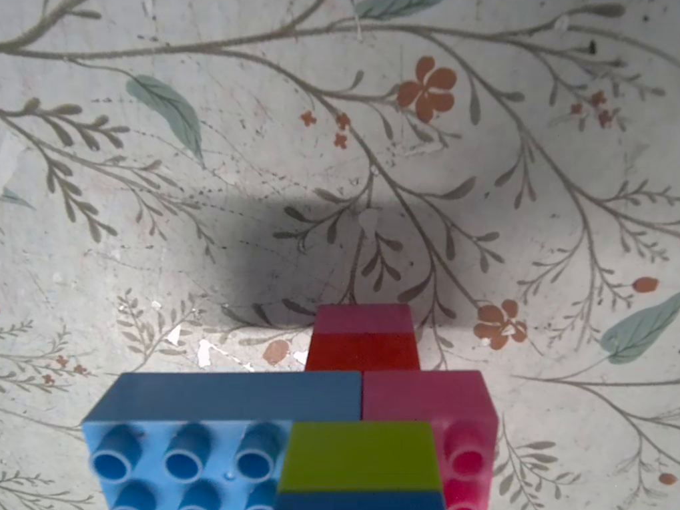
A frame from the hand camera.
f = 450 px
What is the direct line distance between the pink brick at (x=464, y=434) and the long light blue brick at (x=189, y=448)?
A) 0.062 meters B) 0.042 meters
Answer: A
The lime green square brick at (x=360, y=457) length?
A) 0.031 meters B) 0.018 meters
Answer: A
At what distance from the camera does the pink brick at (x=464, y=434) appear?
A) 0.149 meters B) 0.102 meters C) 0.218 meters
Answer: B
